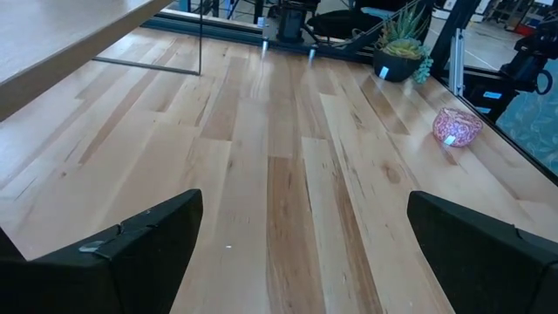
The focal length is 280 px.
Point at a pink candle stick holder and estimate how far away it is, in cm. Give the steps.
Position in the image: (456, 126)
Edge pixels: (451, 145), (462, 111)
Apparent size = √((462 - 451)² + (145 - 111)²) = 36 px
Physical size ≈ 5.6 cm
Distance = focal length · physical size / apparent size = 280 · 5.6 / 36 = 43.6 cm
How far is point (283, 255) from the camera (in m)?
0.233
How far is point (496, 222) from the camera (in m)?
0.077
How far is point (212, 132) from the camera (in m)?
0.352
